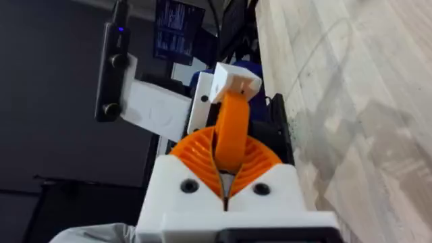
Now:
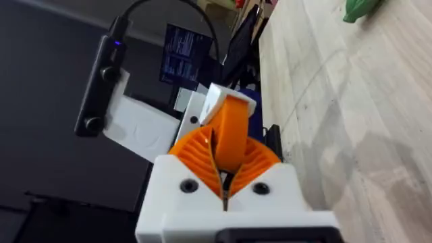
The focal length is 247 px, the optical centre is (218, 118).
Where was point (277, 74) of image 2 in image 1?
[277, 44]
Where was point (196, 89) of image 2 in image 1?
[190, 63]
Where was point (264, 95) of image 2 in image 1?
[264, 65]
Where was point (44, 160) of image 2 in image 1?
[47, 145]
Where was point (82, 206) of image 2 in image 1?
[92, 186]
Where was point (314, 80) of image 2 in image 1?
[315, 48]
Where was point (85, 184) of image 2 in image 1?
[91, 165]
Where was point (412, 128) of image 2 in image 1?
[411, 88]
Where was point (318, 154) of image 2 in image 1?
[322, 119]
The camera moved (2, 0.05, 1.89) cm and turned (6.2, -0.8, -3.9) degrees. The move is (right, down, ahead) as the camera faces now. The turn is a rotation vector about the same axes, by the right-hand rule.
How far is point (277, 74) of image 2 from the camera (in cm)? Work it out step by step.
Match in image 1: (277, 44)
Lens distortion: small
Corrected for the turn = (277, 44) rotated by (-6.2, 0.8, 3.9) degrees = (283, 76)
Shift in x = 283 − 277 = 6 px, too small to triangulate
Depth by eye ≈ 58.8 cm
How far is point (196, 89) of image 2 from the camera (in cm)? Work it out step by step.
Match in image 1: (190, 63)
Lens distortion: small
Corrected for the turn = (190, 63) rotated by (-6.2, 0.8, 3.9) degrees = (197, 89)
Shift in x = 197 − 196 = 1 px, too small to triangulate
Depth by eye ≈ 240.1 cm
